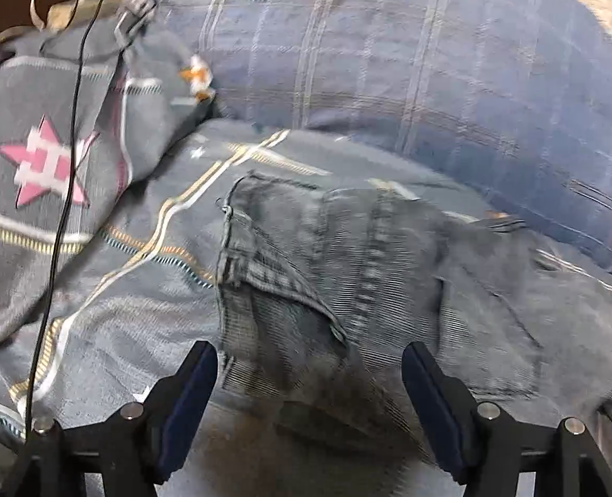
Let me know the depth of the spot at x=538, y=118. Give it in inches. 14.9
Tell me the distance from the viewpoint to the spot at x=559, y=217. Give it in inches. 17.3
In this image, which is closer: the spot at x=29, y=277 or the spot at x=167, y=50? spot at x=29, y=277
Which one is more in the foreground, the spot at x=68, y=68 or the spot at x=100, y=377? spot at x=100, y=377
